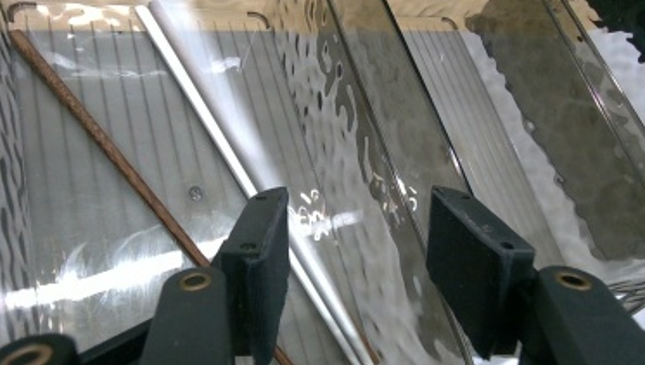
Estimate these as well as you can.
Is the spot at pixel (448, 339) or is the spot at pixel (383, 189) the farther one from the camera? The spot at pixel (383, 189)
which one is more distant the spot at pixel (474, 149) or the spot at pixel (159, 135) The spot at pixel (474, 149)
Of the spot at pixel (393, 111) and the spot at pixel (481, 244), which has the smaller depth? The spot at pixel (481, 244)
